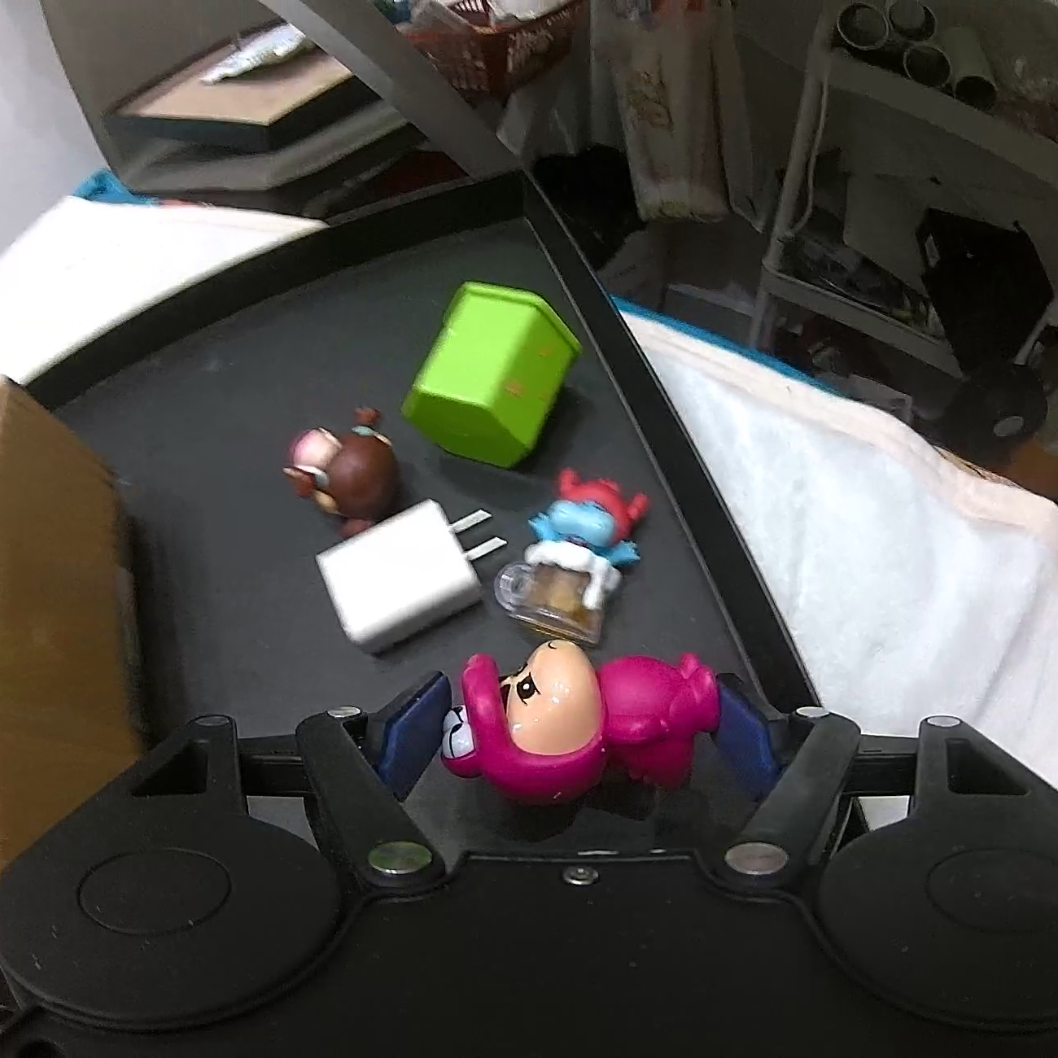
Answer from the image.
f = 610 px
| the green box z-depth (millimeters) | 185 |
| the green box physical width (millimeters) | 46 |
| the brown-haired figurine at pixel 351,475 depth (millimeters) | 194 |
| the black tray at pixel 194,398 camera distance (millimeters) | 245 |
| range to the pink figurine at pixel 542,732 (millimeters) | 117 |
